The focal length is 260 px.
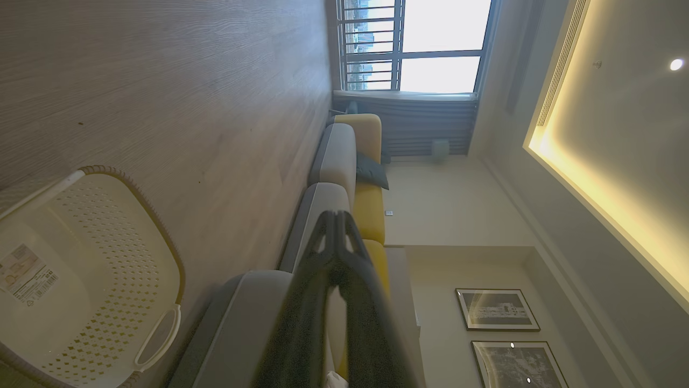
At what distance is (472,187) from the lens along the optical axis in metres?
3.435

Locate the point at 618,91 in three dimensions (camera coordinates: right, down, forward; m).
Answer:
(2.586, -0.885, 2.314)

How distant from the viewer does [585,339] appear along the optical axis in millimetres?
1957

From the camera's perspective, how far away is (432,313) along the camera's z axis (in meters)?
2.341

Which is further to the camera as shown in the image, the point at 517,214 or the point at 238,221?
the point at 517,214

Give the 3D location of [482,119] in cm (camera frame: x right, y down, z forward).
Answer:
(208.3, -99.6, 386.0)

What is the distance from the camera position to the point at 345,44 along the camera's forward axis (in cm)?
356.9

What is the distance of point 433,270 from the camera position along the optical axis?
8.892 ft

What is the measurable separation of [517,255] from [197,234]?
297.9cm

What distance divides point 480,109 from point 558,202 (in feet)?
5.573

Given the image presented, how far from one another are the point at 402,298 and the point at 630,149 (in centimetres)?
239.7

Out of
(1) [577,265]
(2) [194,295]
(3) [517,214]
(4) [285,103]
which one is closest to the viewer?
(2) [194,295]

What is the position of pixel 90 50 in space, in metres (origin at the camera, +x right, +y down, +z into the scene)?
(-0.461, -0.250, 0.463)

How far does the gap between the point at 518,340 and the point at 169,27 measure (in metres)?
2.939

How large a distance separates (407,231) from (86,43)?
2.727 m

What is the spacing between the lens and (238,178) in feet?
3.370

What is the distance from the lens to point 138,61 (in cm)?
56.8

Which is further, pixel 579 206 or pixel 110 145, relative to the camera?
pixel 579 206

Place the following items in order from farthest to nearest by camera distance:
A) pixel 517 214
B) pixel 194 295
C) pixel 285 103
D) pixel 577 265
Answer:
pixel 517 214 → pixel 577 265 → pixel 285 103 → pixel 194 295

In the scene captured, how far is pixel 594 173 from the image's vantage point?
252.2 centimetres

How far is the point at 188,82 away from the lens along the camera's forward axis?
73.9cm

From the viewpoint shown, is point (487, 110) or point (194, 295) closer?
point (194, 295)

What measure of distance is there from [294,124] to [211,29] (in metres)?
0.946
